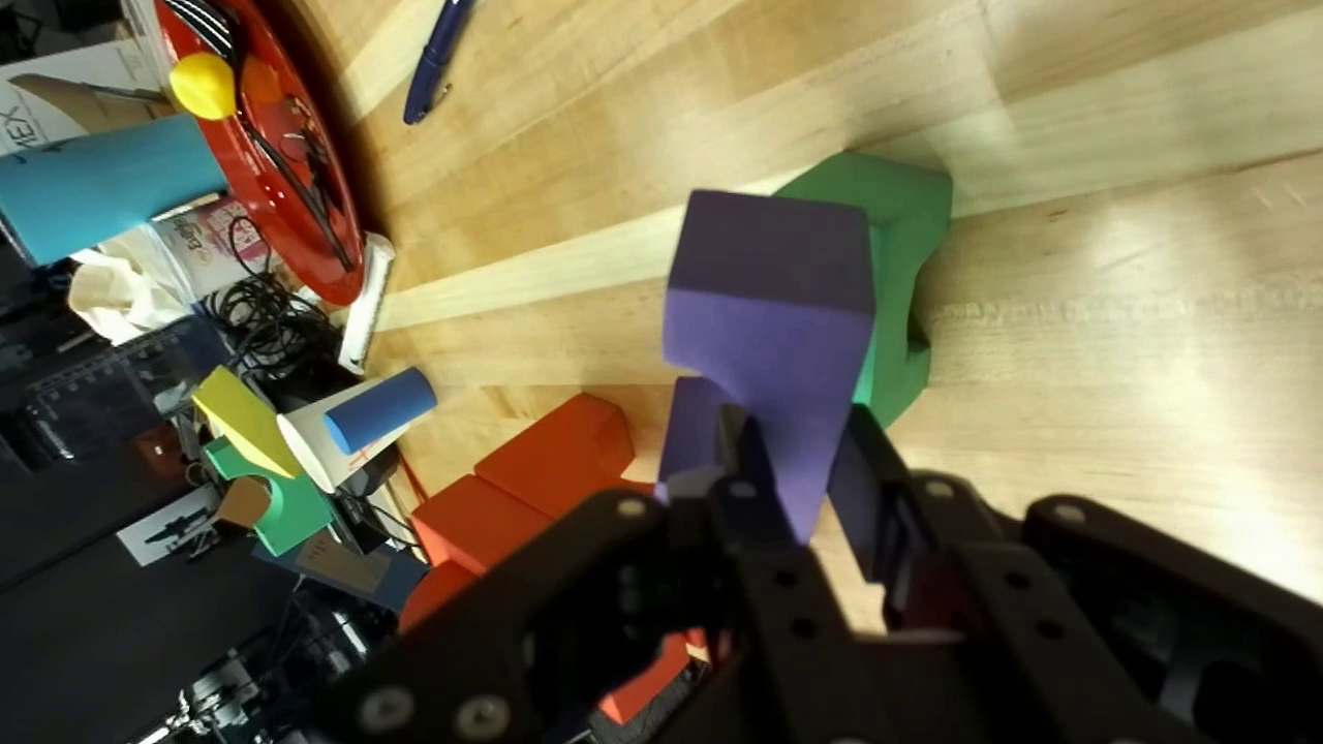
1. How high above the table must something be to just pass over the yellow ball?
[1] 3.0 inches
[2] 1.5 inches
[2] 1.5 inches
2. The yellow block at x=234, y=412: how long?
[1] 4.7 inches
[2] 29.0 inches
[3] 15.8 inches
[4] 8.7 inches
[1] 4.7 inches
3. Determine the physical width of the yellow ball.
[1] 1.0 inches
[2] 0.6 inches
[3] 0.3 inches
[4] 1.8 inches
[4] 1.8 inches
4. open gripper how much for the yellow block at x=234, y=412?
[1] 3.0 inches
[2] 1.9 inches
[2] 1.9 inches
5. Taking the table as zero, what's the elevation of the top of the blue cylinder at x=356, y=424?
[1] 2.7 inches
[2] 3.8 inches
[1] 2.7 inches
